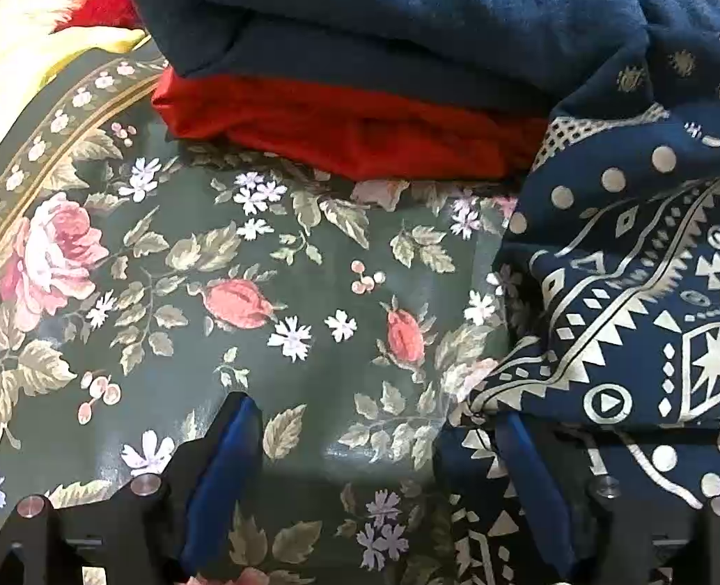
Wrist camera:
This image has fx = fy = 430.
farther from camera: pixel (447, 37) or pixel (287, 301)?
pixel (287, 301)

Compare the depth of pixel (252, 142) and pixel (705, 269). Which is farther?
pixel (252, 142)

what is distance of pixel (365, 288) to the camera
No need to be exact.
6 inches

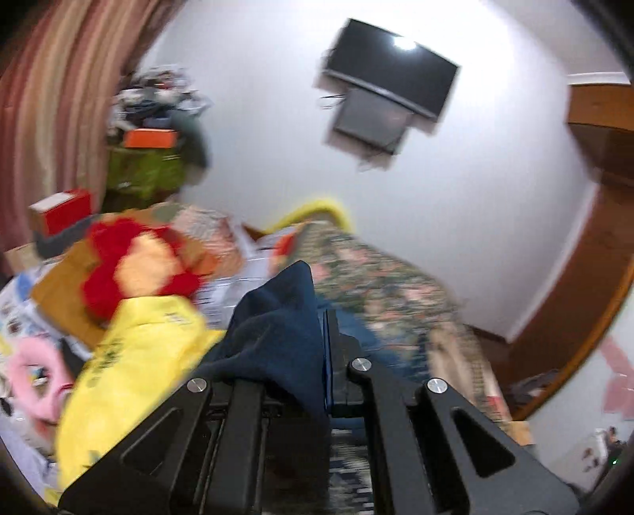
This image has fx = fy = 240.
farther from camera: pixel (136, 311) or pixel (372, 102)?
pixel (372, 102)

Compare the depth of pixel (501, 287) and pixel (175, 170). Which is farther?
pixel (501, 287)

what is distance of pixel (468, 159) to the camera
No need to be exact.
48 inches

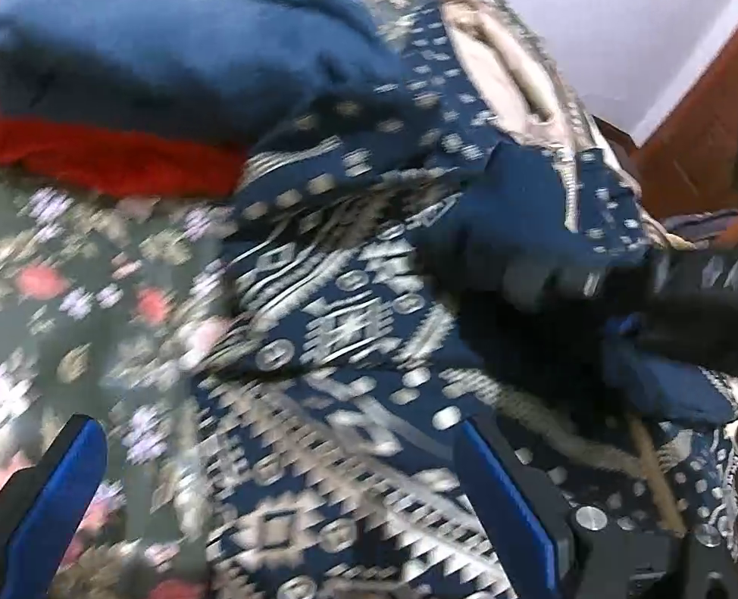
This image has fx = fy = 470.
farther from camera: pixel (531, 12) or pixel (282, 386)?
pixel (531, 12)

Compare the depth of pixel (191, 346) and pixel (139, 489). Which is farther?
pixel (191, 346)

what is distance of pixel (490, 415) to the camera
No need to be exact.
8 inches

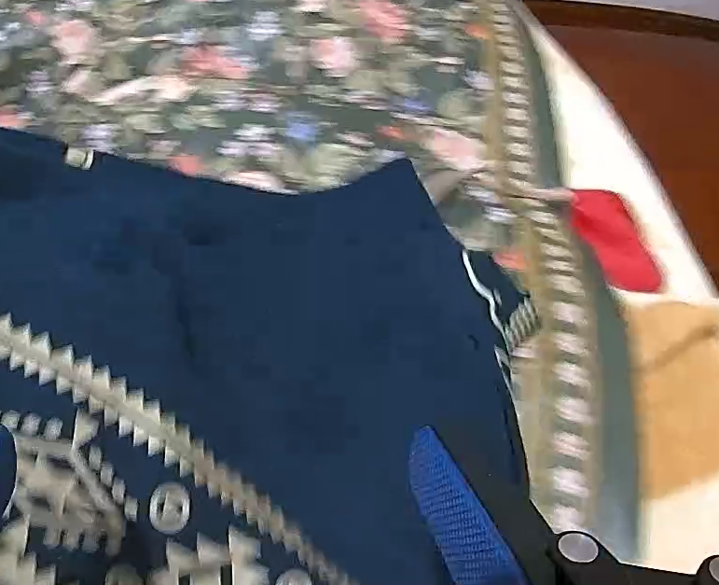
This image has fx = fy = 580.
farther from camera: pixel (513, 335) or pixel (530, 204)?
pixel (530, 204)

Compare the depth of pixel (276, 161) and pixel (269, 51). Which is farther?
pixel (269, 51)

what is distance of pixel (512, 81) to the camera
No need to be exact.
18 inches

